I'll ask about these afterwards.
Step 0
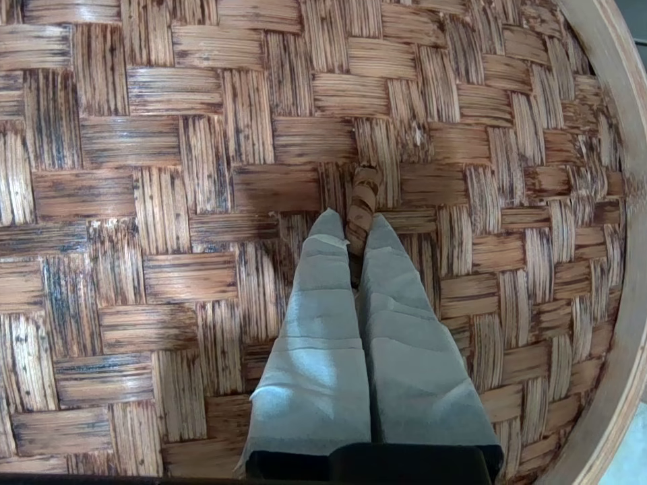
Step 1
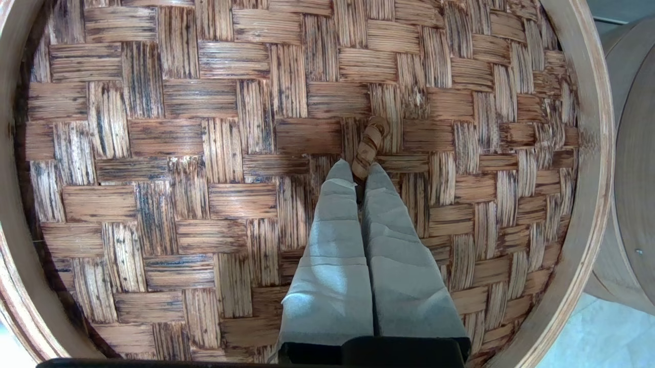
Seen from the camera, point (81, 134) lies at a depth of 117 mm.
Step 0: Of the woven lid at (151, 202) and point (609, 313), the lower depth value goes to the woven lid at (151, 202).
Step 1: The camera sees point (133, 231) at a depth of 124 mm.
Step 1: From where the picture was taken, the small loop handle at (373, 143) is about 133 mm away.
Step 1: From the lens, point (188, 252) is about 129 mm away.
